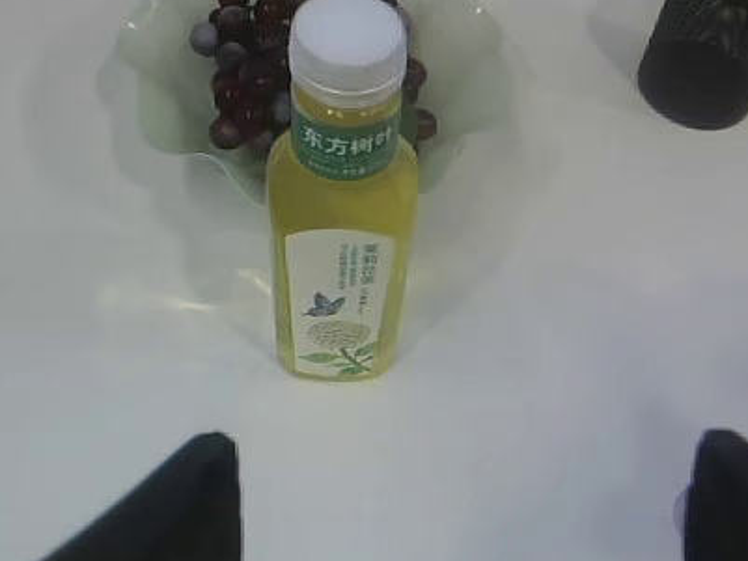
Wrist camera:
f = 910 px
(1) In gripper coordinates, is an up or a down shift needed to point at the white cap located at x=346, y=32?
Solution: It's up in the gripper's frame.
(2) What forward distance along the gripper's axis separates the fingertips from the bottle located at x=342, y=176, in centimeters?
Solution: 23.2 cm or so.
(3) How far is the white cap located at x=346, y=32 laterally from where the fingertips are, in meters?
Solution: Around 0.039 m to the left.
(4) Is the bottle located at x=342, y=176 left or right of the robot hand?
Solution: Left, I think.
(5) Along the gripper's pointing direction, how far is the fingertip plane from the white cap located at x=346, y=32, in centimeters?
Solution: Still 21.7 cm.
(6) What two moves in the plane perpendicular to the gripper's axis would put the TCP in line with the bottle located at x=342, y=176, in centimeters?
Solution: It's 4.4 cm to the left and 2.4 cm down in the gripper's frame.
